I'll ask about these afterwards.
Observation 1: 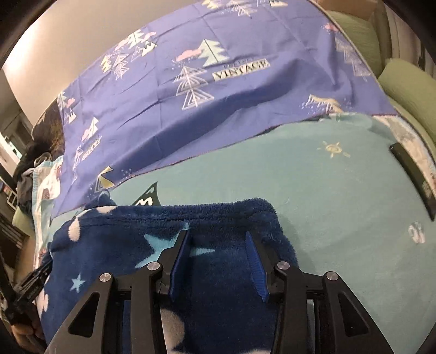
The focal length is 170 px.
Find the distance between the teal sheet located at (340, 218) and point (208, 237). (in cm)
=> approximately 12.3 centimetres
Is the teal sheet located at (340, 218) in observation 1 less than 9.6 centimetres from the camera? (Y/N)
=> N
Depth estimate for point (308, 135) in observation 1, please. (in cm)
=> approximately 21.9 centimetres
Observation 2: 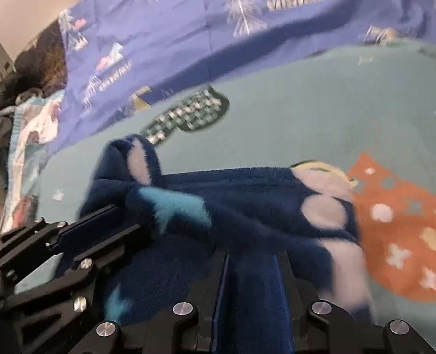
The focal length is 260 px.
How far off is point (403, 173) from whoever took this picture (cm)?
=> approximately 17.1 centimetres
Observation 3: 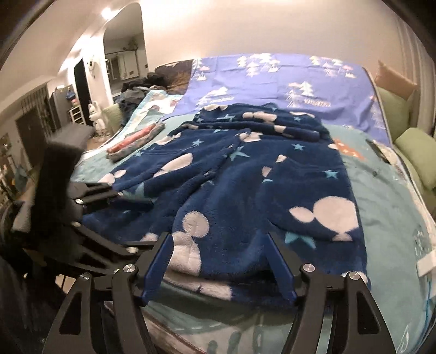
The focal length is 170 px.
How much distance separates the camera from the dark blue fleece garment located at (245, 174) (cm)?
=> approximately 22.4 centimetres
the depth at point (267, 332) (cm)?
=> approximately 10.0 centimetres
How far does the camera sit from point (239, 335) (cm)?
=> approximately 10.4 centimetres
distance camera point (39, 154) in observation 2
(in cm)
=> approximately 86.8 centimetres
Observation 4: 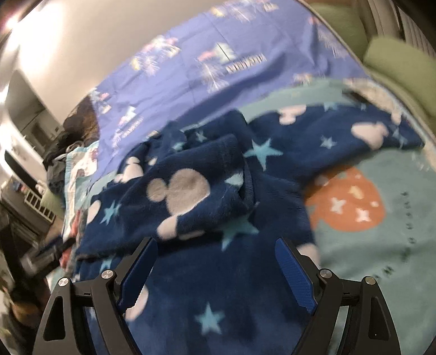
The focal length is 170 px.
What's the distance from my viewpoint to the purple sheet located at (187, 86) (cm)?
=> approximately 65.2 centimetres
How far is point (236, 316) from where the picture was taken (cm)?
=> approximately 10.4 centimetres
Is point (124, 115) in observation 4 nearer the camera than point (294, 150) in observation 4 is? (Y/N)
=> N
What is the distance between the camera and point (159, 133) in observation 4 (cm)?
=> approximately 42.1 centimetres
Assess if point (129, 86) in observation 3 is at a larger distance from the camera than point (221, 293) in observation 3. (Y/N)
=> Y
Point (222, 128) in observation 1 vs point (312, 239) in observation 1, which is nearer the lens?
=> point (312, 239) in observation 1
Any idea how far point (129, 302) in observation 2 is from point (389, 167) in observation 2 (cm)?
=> approximately 21.2 centimetres
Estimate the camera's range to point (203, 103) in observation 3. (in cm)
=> approximately 101.1 centimetres
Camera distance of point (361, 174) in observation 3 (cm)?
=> approximately 23.4 centimetres
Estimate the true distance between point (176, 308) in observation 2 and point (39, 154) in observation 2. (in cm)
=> approximately 108.8 centimetres
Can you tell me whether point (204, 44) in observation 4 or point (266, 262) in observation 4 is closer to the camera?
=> point (266, 262) in observation 4
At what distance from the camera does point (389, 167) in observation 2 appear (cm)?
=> approximately 17.9 centimetres
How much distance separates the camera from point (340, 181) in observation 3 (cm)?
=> approximately 19.4 centimetres
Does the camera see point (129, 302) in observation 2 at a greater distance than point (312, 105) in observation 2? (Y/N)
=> N
